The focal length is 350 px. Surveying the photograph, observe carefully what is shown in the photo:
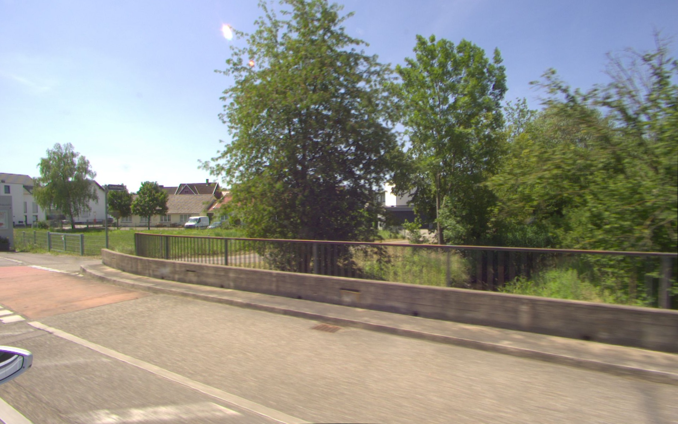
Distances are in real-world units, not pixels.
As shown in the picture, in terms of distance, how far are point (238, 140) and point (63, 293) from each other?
287 inches

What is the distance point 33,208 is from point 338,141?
9357 cm

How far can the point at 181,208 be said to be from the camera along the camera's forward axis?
235 ft

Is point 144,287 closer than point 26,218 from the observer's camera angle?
Yes

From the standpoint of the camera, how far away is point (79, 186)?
59449 millimetres

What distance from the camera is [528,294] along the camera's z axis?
13854mm

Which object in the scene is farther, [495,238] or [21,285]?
[495,238]

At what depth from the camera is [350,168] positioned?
10786 millimetres

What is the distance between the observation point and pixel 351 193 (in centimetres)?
1096

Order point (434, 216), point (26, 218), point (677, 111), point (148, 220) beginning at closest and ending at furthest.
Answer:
point (677, 111), point (434, 216), point (148, 220), point (26, 218)

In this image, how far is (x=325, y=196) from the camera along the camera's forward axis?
1049 centimetres

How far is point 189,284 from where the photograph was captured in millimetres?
7291

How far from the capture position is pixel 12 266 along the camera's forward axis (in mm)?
11886

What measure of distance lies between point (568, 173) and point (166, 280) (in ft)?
35.3

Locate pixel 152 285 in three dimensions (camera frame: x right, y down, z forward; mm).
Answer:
(-3944, 1355, 7315)

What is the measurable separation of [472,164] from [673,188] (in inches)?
672

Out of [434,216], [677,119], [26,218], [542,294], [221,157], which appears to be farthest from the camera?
[26,218]

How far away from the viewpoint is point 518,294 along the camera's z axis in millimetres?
16096

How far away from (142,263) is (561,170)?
10793mm

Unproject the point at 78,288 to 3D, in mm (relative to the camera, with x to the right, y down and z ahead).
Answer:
(-5786, 1485, 7677)

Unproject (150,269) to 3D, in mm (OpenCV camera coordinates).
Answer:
(-4526, 1172, 8327)

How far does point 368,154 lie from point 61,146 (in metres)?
67.0

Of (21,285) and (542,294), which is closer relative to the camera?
(21,285)
